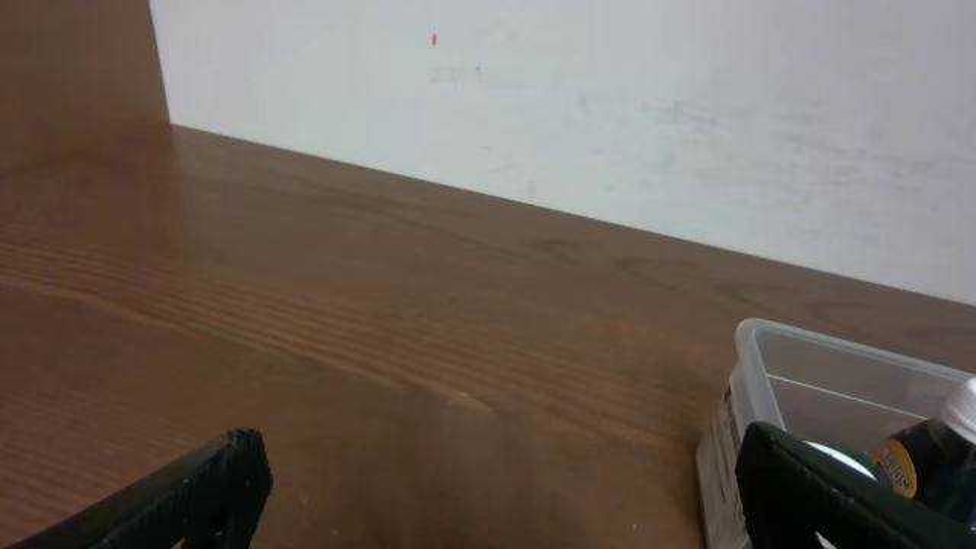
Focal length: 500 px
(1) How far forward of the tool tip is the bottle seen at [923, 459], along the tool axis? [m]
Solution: about 0.104 meters
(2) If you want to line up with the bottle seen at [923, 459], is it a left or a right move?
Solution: right
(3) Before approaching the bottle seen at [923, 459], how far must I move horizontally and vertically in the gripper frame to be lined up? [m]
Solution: 0.210 meters to the right; 0.112 meters down
